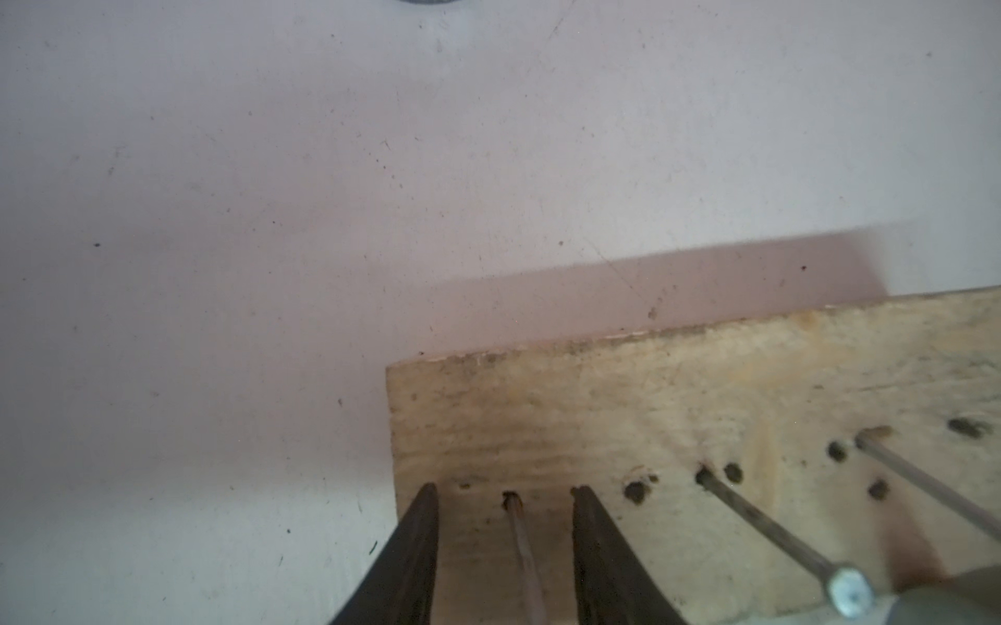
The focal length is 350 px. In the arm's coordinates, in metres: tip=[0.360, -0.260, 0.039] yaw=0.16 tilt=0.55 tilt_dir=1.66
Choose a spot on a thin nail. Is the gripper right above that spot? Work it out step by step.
Thin nail: at (520, 542)
Going straight down, the gripper lands at: (502, 505)
Offset right in the image ≈ 0.004 m
Offset up in the image ≈ -0.008 m
Image right, in the arm's axes = (cos(yaw), sin(yaw)) = (cos(0.16), sin(0.16)) = (0.987, 0.159)
Image up, in the arm's axes = (-sin(yaw), cos(yaw)) = (-0.159, 0.987)
Move = offset right × image right + offset up × image up = 0.004 × (0.987, 0.159) + (-0.008) × (-0.159, 0.987) = (0.005, -0.007) m
Goal = tip + move = (0.360, -0.260) + (0.005, -0.007) = (0.365, -0.267) m
Distance to move = √(0.005² + (-0.007)²) = 0.009 m
Lined up (within 0.02 m)? 0.009 < 0.02, so yes
